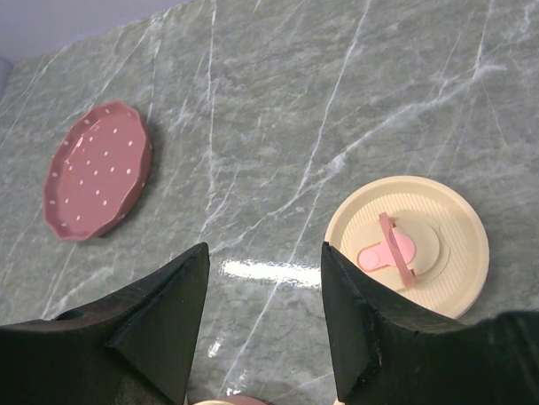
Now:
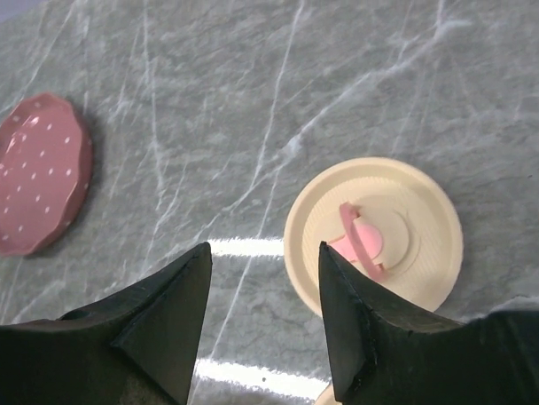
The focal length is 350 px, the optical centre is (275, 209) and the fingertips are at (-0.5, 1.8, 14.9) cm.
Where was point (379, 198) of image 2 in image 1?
[414, 212]
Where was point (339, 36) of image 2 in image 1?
[386, 71]
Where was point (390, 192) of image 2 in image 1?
[425, 207]
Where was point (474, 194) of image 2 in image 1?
[502, 216]
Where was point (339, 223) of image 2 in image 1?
[376, 231]
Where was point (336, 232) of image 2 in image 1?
[372, 239]
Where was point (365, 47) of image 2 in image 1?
[409, 82]
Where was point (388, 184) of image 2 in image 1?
[423, 200]
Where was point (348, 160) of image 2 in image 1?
[388, 177]
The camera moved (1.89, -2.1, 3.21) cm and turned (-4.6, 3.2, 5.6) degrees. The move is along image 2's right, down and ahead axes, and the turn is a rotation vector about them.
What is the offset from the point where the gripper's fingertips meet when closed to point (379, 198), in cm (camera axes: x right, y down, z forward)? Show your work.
Match in image 1: (414, 212)
Lens distortion: small
Corrected for the turn = (414, 212) rotated by (4.6, -3.2, -5.6) degrees = (391, 172)
Shift in y = 172 - 198 = -26 px
Pixels from centre = 172 - 209 = -37 px
Depth = (focal length * move down - pixels from centre * move ahead) / shift = (350 * (-2.1) - (-37) * 3.21) / (-26) = (-735 - (-118.77)) / (-26) = -616.23 / (-26) = 23.7 cm
Right of the camera = (x - centre x) * depth / focal length = (379 - 275) * 23.7 / 350 = 7.0 cm
Down from the camera = (y - centre y) * depth / focal length = (198 - 209) * 23.7 / 350 = -0.7 cm
From the fingertips = (right, down, depth) - fingertips = (7.0, -0.7, 23.7) - (-0.5, 1.8, 14.9) = (7.5, -2.5, 8.8) cm
Would the fingertips close on that exact spot? no
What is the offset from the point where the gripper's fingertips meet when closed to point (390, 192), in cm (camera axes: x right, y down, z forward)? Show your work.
Match in image 1: (425, 207)
Lens distortion: small
Corrected for the turn = (425, 207) rotated by (4.6, -3.2, -5.6) degrees = (401, 166)
Shift in y = 166 - 192 = -26 px
Pixels from centre = 166 - 209 = -43 px
Depth = (focal length * move down - pixels from centre * move ahead) / shift = (350 * (-2.1) - (-43) * 3.21) / (-26) = (-735 - (-138.03)) / (-26) = -596.97 / (-26) = 23.0 cm
Right of the camera = (x - centre x) * depth / focal length = (390 - 275) * 23.0 / 350 = 7.6 cm
Down from the camera = (y - centre y) * depth / focal length = (192 - 209) * 23.0 / 350 = -1.1 cm
From the fingertips = (right, down, depth) - fingertips = (7.6, -1.1, 23.0) - (-0.5, 1.8, 14.9) = (8.1, -2.9, 8.1) cm
Would the fingertips close on that exact spot? no
